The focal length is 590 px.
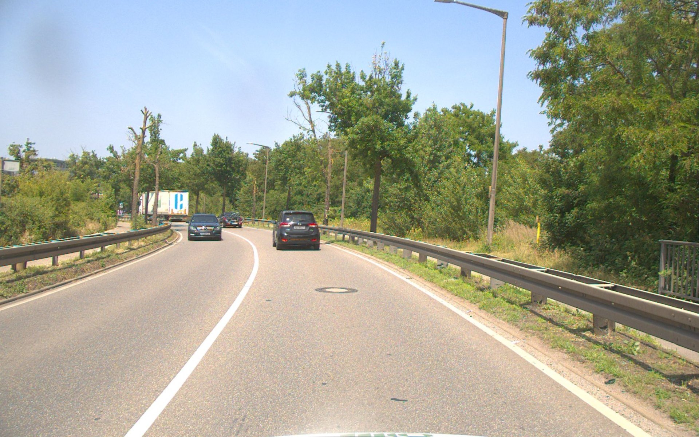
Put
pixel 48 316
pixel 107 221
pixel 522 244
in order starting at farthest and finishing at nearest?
pixel 107 221 > pixel 522 244 > pixel 48 316

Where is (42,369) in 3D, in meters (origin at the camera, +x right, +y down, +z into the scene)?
(-3.10, 1.46, 5.82)

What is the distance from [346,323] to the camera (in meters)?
8.09

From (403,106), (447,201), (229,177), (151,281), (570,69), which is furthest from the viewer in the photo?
(229,177)

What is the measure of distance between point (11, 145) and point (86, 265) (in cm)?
4082

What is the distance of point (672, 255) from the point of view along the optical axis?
10.2 meters

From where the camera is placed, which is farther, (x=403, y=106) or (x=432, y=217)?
(x=432, y=217)

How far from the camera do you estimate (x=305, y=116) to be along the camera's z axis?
38.4m

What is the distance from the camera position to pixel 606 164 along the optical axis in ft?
42.8

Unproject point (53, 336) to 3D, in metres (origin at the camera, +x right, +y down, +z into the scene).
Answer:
(-3.71, 1.43, 7.24)

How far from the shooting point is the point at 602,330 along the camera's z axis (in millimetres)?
6789

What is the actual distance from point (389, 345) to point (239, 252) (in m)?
15.8

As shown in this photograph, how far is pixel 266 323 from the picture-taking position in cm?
815

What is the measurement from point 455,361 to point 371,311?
3.09 meters

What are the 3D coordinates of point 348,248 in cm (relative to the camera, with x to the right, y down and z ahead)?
(-30, 132, 2458)

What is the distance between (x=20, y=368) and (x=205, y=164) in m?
65.7

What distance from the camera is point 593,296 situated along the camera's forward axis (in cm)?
668

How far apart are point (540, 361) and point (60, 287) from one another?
9.57m

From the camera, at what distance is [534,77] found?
12.4 metres

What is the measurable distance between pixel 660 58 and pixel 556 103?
1.91m

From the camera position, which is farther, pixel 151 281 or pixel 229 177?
pixel 229 177

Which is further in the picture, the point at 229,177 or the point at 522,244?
the point at 229,177

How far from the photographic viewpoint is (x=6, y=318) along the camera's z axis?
843cm
